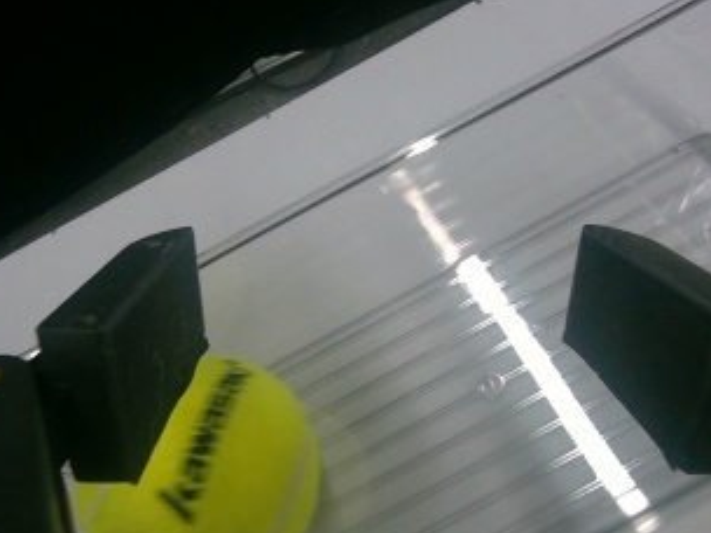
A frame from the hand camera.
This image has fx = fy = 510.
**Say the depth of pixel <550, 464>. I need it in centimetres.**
Roughly 15.9 cm.

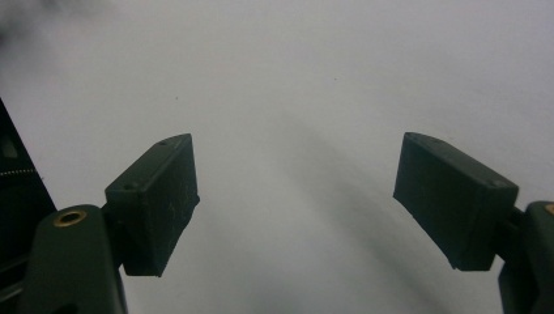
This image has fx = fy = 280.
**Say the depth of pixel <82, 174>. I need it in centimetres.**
Roughly 19.9 cm.

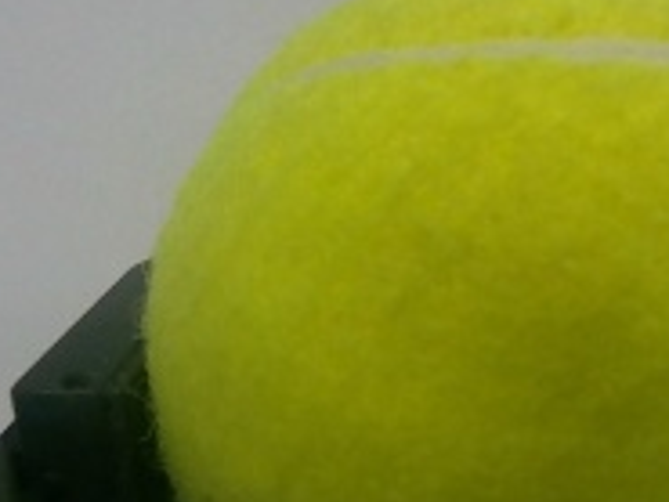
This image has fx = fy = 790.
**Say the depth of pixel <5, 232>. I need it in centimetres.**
Roughly 15.7 cm.

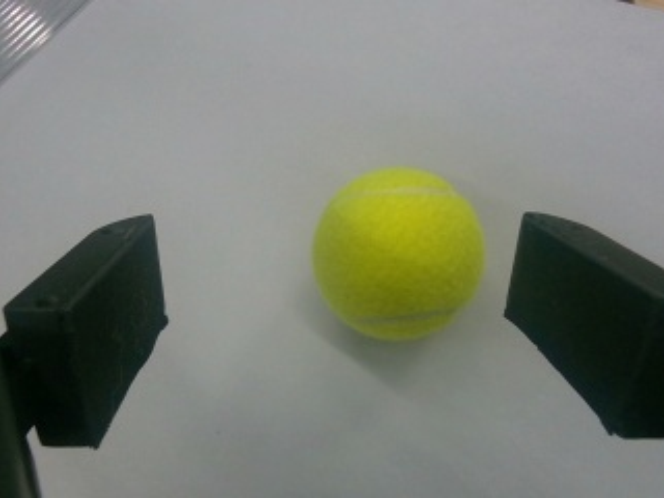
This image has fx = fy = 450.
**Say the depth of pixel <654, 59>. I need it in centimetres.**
Roughly 24.2 cm.

